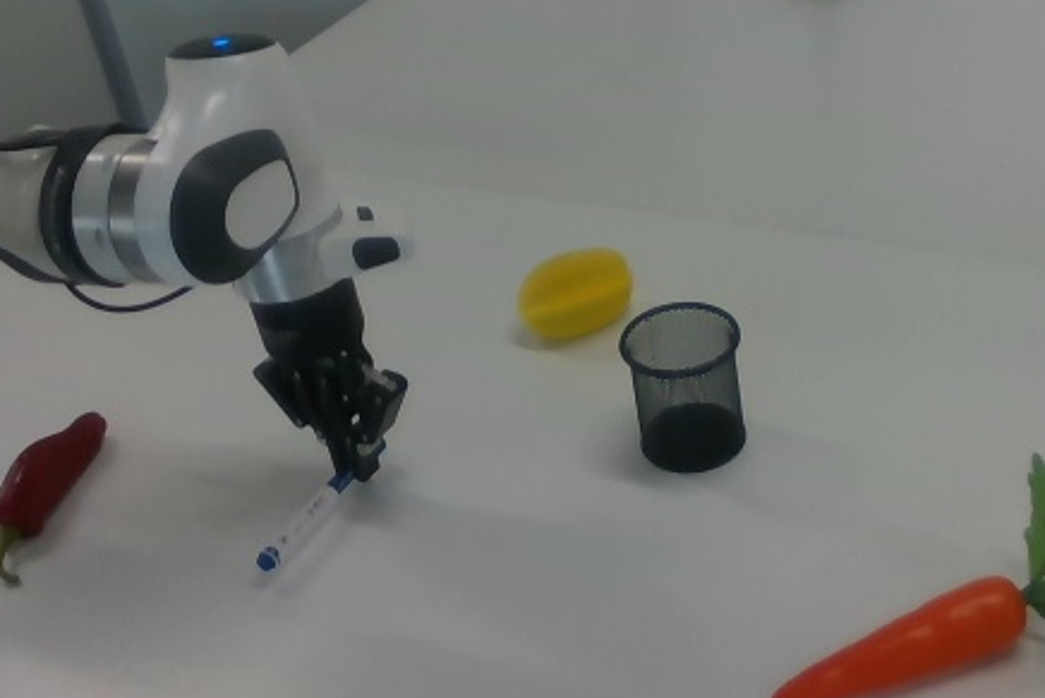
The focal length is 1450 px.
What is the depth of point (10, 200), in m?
0.892
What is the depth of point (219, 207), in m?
0.882
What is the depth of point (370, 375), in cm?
105.9
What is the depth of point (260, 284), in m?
0.999
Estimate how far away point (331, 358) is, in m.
1.055
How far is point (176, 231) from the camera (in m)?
0.874
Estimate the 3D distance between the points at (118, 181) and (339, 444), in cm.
31.4
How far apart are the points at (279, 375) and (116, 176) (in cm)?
26.4
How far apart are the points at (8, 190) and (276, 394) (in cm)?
28.7
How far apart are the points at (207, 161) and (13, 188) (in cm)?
12.2
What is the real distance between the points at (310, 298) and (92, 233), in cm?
17.6
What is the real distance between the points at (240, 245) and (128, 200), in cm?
7.1
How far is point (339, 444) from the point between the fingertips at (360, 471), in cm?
2.9
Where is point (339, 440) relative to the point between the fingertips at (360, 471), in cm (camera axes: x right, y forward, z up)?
-1.4, -1.3, 2.6
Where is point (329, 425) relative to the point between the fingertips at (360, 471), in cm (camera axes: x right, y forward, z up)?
-2.0, -2.1, 3.8
